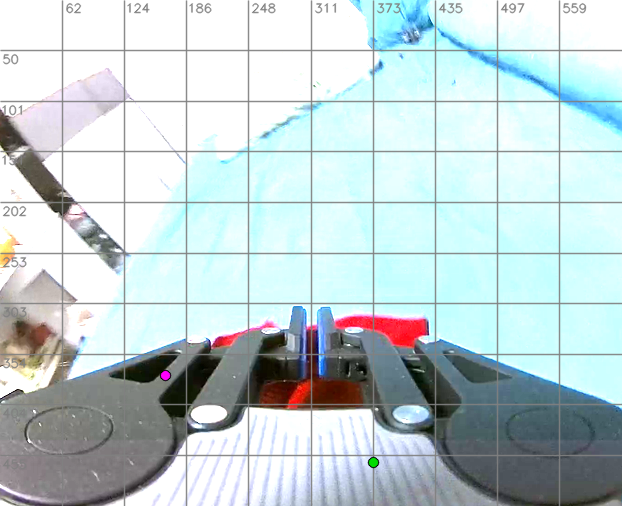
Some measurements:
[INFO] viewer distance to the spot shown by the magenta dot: 7.3 centimetres.
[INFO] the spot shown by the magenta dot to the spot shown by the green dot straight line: 5.1 centimetres.
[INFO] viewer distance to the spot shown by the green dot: 4.7 centimetres.
